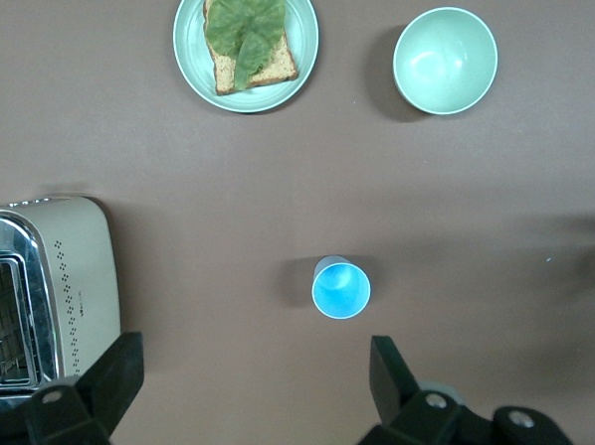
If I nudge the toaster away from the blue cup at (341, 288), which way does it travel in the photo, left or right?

Left

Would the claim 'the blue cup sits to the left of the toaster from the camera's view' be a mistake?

Yes

